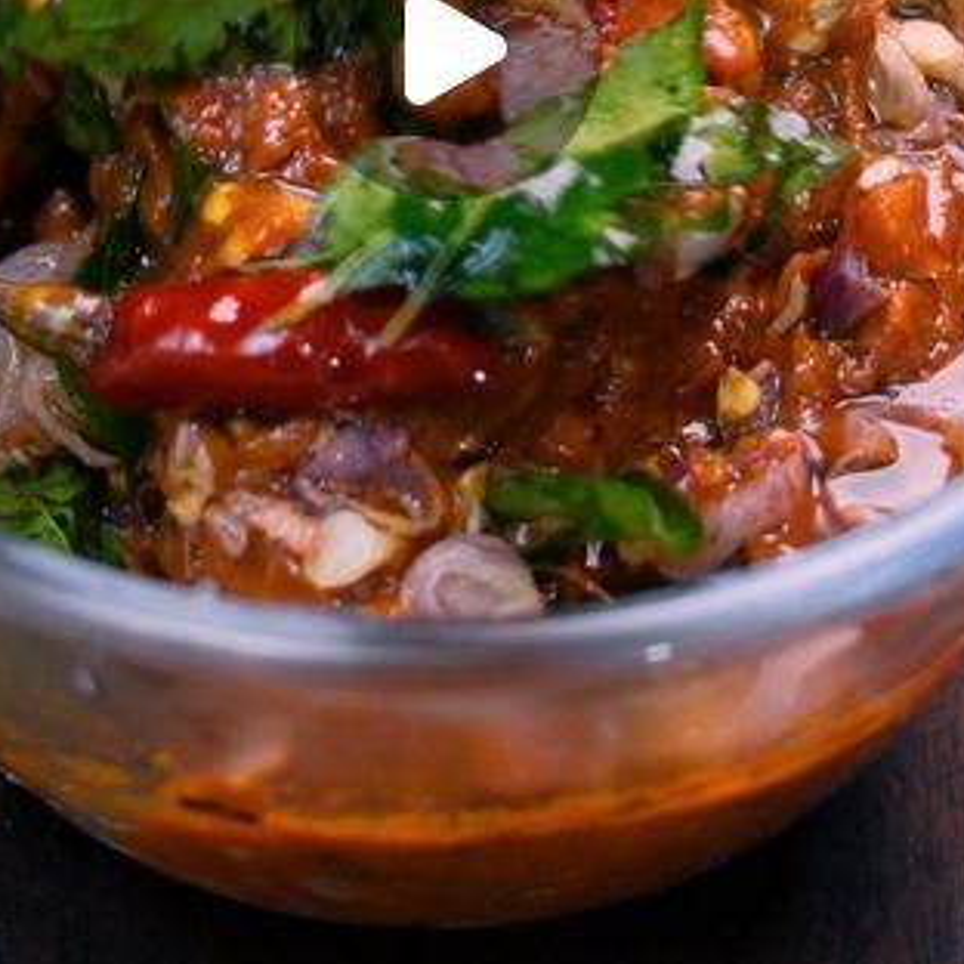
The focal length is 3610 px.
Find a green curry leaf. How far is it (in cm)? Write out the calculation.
Location: (594, 508)
Edges: (486, 492), (699, 523)
Size in pixels = √((699 - 486)² + (523 - 492)²) = 215 px
Actual size ≈ 2.2 cm
Distance = focal length · actual size / size in pixels = 3610 · 2.2 / 215 = 36.9 cm
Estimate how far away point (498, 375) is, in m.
0.38
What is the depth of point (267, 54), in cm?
39.9
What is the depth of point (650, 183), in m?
0.38
